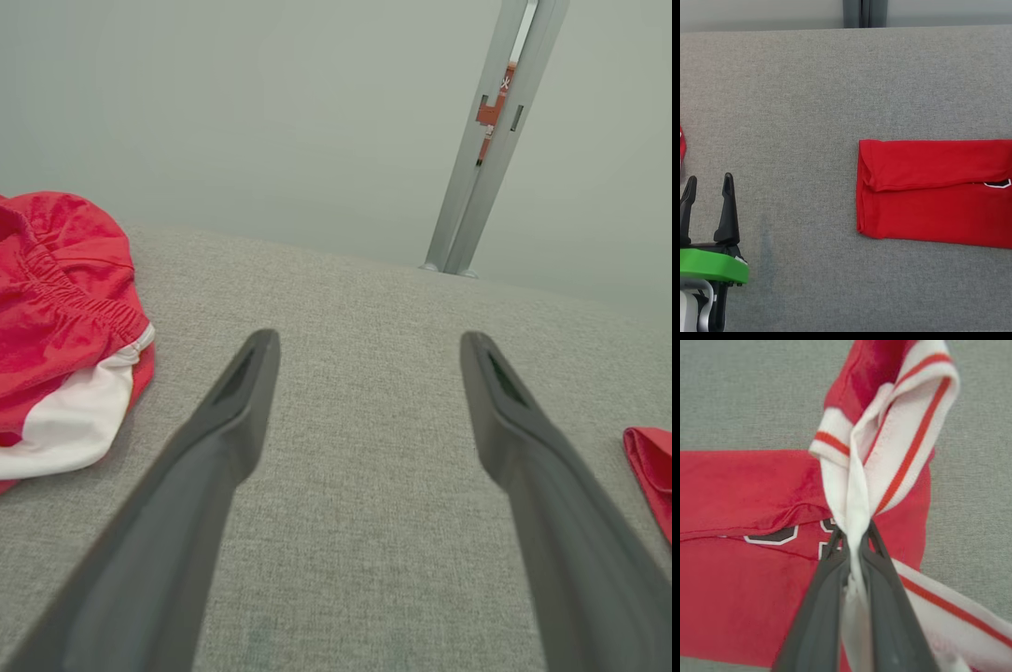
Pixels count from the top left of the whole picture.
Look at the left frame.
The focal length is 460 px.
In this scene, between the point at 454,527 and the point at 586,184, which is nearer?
the point at 454,527

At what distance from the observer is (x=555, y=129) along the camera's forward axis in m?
0.62

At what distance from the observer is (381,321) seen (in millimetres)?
328

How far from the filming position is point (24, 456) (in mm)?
184

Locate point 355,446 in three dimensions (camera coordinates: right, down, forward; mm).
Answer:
(10, 56, 233)

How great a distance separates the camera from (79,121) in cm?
64.5

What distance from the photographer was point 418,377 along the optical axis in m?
0.28

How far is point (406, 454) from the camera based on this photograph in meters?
0.23

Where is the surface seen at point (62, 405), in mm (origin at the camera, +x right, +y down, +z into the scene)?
(-114, 29, 194)

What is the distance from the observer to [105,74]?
609 mm

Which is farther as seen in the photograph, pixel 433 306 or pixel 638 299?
pixel 638 299

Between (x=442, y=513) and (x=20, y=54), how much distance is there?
2.514ft

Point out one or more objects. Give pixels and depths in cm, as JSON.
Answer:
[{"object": "metal post", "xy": [486, 139], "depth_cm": 63.8}]

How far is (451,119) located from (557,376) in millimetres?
460

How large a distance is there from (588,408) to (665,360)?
5.31 inches

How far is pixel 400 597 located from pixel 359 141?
0.60 m

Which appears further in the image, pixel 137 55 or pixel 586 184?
pixel 586 184

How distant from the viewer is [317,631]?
0.17m
